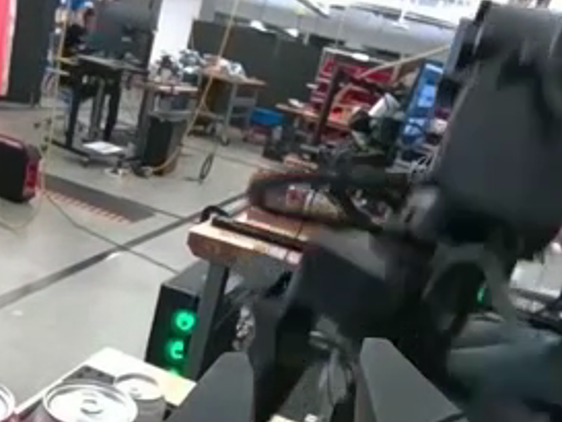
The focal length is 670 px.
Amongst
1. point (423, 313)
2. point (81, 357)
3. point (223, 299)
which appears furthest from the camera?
point (81, 357)

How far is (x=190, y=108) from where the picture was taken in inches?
232.38

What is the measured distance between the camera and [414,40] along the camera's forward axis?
5581 millimetres

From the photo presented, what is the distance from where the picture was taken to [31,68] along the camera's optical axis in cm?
565.5

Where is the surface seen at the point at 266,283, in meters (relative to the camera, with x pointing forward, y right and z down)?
(0.384, -0.009, 0.042)

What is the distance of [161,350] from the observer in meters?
2.461

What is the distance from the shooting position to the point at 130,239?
14.590 feet

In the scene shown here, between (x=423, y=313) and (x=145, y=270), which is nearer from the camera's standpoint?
(x=423, y=313)

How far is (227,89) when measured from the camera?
596.4cm

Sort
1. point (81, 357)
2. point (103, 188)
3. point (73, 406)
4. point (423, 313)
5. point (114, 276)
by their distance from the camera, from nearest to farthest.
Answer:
point (423, 313), point (73, 406), point (81, 357), point (114, 276), point (103, 188)

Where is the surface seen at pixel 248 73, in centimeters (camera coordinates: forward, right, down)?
(588.1, -30.4, -117.8)

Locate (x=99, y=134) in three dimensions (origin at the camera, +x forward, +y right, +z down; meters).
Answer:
(5.861, -1.618, -0.678)

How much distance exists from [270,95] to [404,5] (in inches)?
49.98

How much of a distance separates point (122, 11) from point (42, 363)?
3815 millimetres

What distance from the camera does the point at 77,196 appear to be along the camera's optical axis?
499.9 cm

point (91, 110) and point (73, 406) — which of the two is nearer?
point (73, 406)

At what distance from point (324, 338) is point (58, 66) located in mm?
5706

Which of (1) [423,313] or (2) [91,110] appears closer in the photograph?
(1) [423,313]

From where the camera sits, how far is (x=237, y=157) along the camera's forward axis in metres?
6.263

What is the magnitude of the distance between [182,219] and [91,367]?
421.7 cm

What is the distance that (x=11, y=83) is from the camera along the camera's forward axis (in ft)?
18.270

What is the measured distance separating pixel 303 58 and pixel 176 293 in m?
3.786

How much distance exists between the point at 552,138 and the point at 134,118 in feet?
19.690
